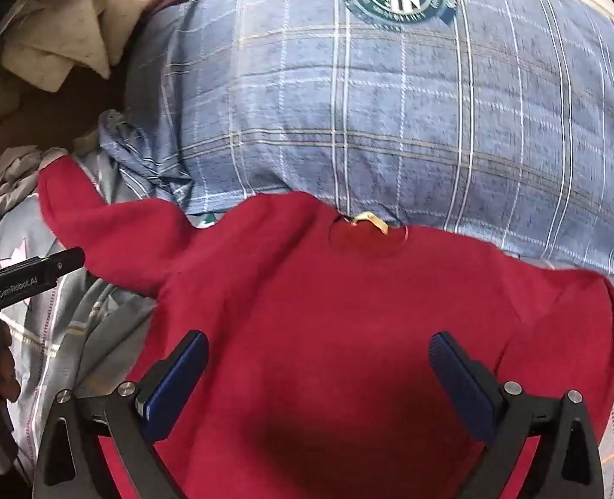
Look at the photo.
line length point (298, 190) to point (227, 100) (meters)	0.180
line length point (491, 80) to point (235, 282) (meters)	0.380
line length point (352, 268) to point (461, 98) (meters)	0.247
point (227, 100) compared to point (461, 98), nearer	point (461, 98)
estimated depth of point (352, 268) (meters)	0.257
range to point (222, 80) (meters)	0.330
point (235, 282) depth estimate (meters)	0.236
